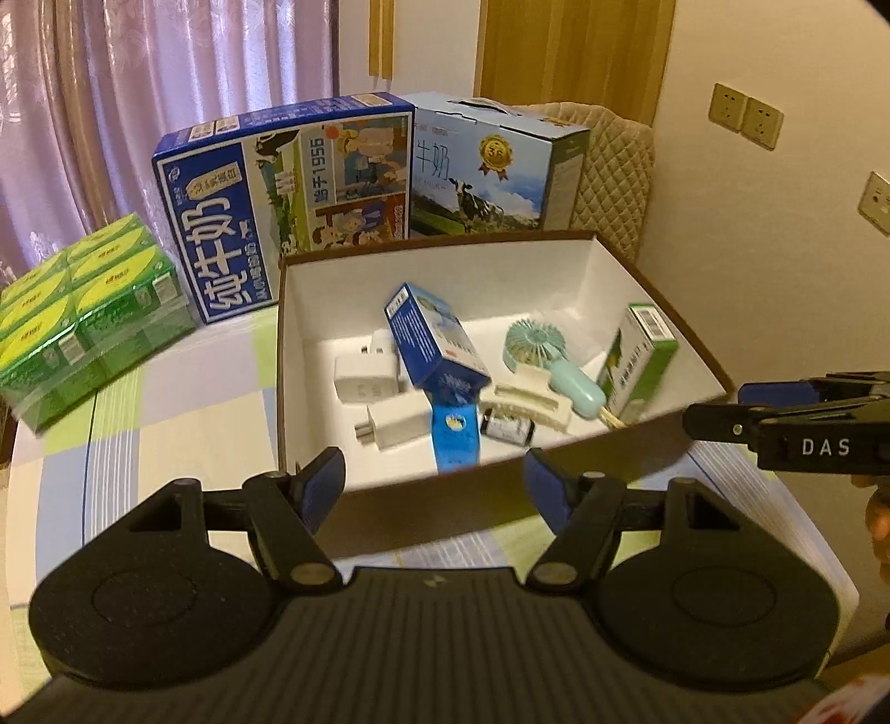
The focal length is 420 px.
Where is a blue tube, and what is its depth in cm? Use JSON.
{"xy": [456, 435], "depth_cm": 36.5}
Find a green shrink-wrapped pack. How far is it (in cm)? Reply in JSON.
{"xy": [84, 312], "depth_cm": 32.4}
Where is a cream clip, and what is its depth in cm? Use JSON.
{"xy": [529, 404], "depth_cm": 37.2}
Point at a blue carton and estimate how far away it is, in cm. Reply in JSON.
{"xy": [429, 340], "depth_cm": 35.6}
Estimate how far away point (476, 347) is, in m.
0.456
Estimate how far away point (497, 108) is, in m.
0.490
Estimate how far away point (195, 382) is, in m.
0.397
